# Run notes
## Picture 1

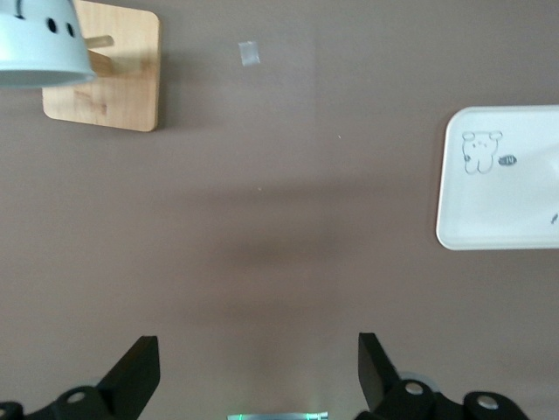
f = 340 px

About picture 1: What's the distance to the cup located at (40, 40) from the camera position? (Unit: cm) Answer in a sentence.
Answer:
Measured from the camera, the cup located at (40, 40) is 22.2 centimetres away.
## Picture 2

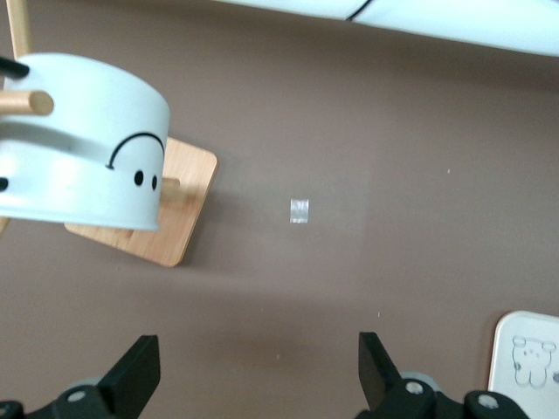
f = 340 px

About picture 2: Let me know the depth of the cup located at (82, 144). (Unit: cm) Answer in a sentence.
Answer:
The range from the camera to the cup located at (82, 144) is 17.0 centimetres.
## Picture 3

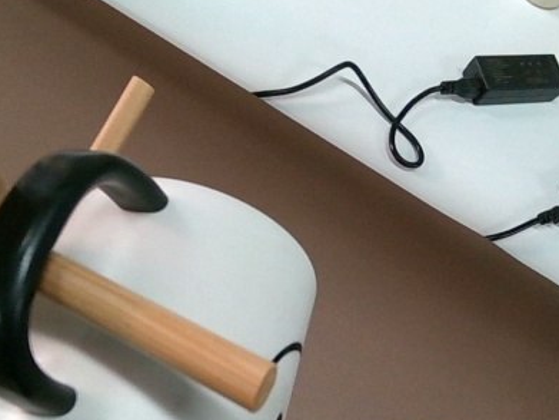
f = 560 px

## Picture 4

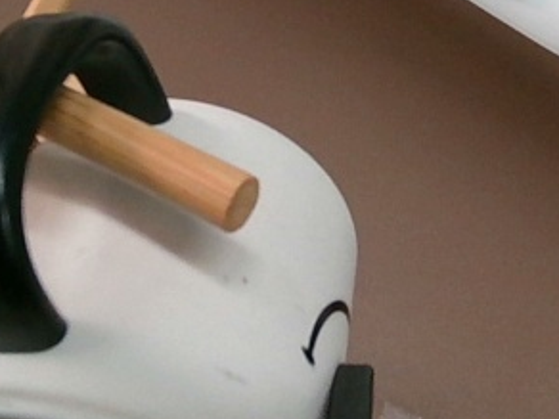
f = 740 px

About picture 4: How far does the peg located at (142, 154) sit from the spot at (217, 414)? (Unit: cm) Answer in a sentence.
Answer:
The spot at (217, 414) and the peg located at (142, 154) are 4.2 centimetres apart.
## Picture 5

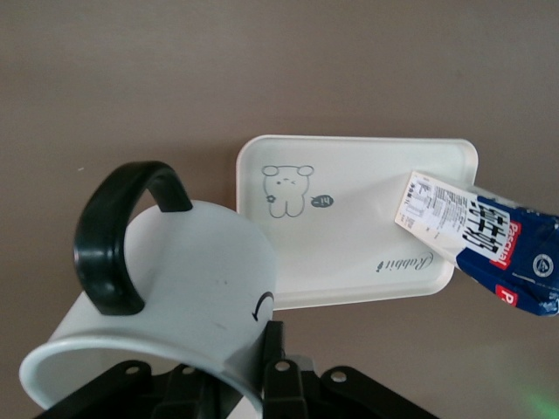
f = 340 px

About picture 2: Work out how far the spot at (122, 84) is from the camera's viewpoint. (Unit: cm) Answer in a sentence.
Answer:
Seen from the camera, the spot at (122, 84) lies at a depth of 18.3 centimetres.
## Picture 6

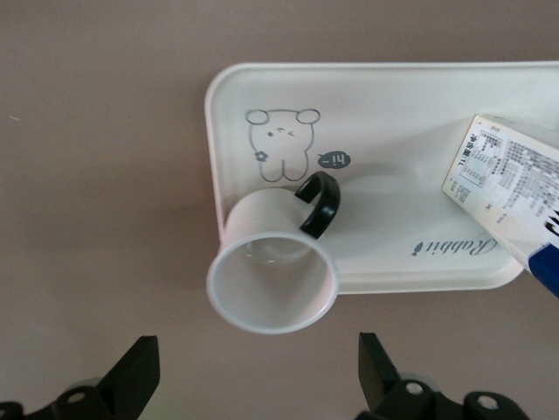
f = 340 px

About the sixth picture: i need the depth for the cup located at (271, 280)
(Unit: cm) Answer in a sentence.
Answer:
The photo places the cup located at (271, 280) at a depth of 31.9 centimetres.
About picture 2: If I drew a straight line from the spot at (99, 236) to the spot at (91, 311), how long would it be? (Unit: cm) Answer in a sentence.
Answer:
The actual distance between the spot at (99, 236) and the spot at (91, 311) is close to 10.0 centimetres.
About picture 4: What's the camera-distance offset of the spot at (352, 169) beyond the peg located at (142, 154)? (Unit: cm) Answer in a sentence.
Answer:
From the viewpoint, the spot at (352, 169) is farther than the peg located at (142, 154) by approximately 35.0 centimetres.
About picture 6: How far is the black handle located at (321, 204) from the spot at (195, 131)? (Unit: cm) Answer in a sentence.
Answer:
The distance of the black handle located at (321, 204) from the spot at (195, 131) is about 12.3 centimetres.
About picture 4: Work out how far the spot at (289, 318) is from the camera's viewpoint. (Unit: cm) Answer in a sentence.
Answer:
Judging by eye, the spot at (289, 318) is 13.8 centimetres from the camera.
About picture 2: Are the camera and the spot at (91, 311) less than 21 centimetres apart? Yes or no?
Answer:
No.
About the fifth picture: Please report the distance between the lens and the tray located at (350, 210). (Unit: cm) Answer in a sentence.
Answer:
The distance between the lens and the tray located at (350, 210) is 41.8 centimetres.
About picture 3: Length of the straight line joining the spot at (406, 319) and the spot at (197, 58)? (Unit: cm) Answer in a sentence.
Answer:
Measured in 3D, the distance from the spot at (406, 319) to the spot at (197, 58) is 31.4 centimetres.
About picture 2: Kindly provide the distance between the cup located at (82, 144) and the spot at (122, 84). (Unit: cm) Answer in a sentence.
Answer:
The 3D distance between the cup located at (82, 144) and the spot at (122, 84) comes to 4.0 centimetres.
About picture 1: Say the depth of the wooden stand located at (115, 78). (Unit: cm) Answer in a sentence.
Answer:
The camera's distance to the wooden stand located at (115, 78) comes out to 47.1 centimetres.
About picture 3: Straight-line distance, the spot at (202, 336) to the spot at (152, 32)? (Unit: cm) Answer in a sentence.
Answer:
distance from the spot at (202, 336) to the spot at (152, 32) is roughly 48.3 centimetres
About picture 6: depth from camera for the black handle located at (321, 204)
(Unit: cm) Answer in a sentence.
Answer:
The camera's distance to the black handle located at (321, 204) comes out to 23.6 centimetres.
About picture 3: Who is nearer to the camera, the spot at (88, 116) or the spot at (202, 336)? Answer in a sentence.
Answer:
Of the two, the spot at (88, 116) and the spot at (202, 336), the one nearest the camera is the spot at (202, 336).
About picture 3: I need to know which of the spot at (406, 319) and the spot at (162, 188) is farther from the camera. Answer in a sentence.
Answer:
Of the spot at (406, 319) and the spot at (162, 188), the more distant from the viewpoint is the spot at (406, 319).
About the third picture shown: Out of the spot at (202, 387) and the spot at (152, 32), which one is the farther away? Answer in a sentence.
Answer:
Of the pair the spot at (202, 387) and the spot at (152, 32), the one farther out is the spot at (152, 32).
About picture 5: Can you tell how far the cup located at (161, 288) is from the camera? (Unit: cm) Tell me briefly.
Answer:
The cup located at (161, 288) sits 11.9 centimetres from the camera.
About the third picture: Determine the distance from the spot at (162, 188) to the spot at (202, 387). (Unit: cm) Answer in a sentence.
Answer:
The segment joining the spot at (162, 188) and the spot at (202, 387) has a length of 5.2 centimetres.
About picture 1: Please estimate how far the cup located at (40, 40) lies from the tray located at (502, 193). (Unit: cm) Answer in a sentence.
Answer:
A straight line from the cup located at (40, 40) to the tray located at (502, 193) would be 59.6 centimetres long.
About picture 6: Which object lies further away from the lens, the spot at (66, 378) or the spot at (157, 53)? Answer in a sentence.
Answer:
Between the spot at (66, 378) and the spot at (157, 53), the more distant from the lens is the spot at (66, 378).
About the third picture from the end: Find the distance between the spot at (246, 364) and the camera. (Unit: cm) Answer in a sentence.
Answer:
The camera's distance to the spot at (246, 364) comes out to 12.7 centimetres.
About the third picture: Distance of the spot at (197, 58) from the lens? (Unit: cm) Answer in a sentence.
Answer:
The photo places the spot at (197, 58) at a depth of 54.5 centimetres.
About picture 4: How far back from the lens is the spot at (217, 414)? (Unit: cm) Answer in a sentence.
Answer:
The distance from the camera to the spot at (217, 414) is 12.0 centimetres.
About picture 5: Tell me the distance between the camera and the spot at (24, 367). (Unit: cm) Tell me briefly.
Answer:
The spot at (24, 367) is at a depth of 12.0 centimetres.
